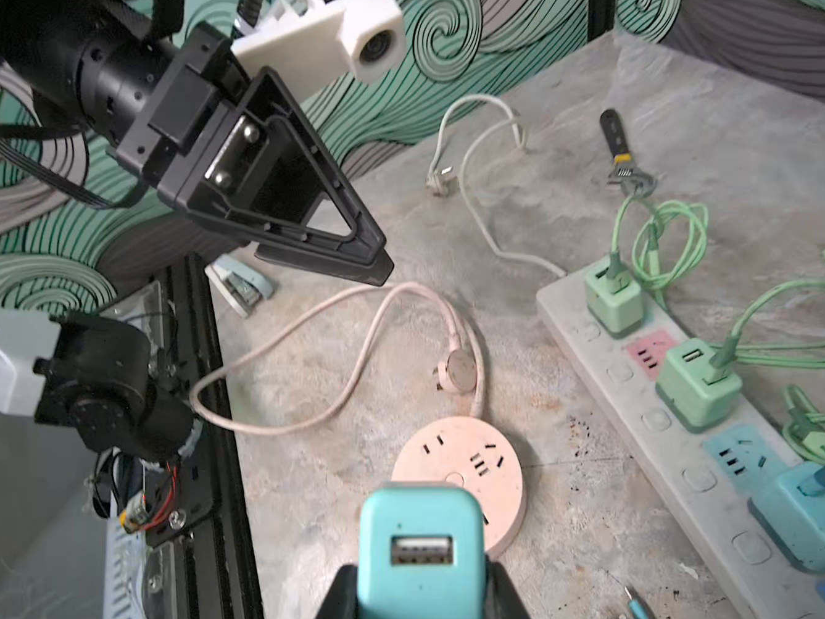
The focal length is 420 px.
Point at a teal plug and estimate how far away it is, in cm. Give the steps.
Pixel: (419, 560)
Endpoints: (358, 604), (483, 604)
Apparent size = 483 − 358 = 125 px
Physical size ≈ 2.4 cm
Depth = focal length × physical size ÷ apparent size = 420 × 2.4 ÷ 125 = 8.1 cm
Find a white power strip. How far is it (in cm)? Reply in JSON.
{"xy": [659, 422], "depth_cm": 29.1}
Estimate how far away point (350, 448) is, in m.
0.384
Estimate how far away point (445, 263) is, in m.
0.477
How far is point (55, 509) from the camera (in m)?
0.442
